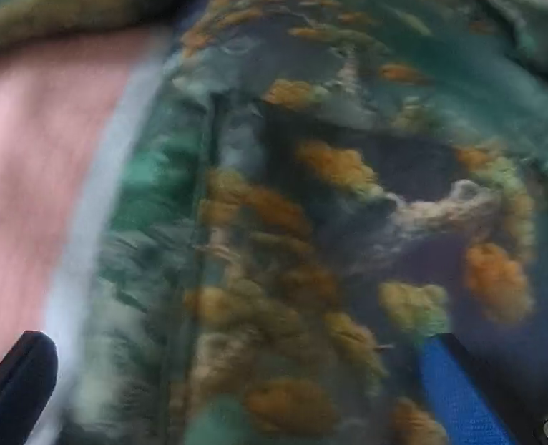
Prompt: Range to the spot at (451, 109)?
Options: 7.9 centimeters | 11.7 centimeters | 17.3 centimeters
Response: 17.3 centimeters

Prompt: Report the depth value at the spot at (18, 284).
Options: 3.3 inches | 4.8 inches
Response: 4.8 inches

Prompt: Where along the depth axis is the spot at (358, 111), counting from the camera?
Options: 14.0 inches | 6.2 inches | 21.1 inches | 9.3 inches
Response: 6.2 inches

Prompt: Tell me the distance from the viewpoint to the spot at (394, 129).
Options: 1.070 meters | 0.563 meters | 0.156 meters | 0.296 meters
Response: 0.156 meters

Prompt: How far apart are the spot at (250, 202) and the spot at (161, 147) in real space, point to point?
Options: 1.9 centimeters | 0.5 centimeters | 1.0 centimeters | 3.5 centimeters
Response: 3.5 centimeters

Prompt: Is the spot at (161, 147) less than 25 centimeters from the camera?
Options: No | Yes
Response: Yes

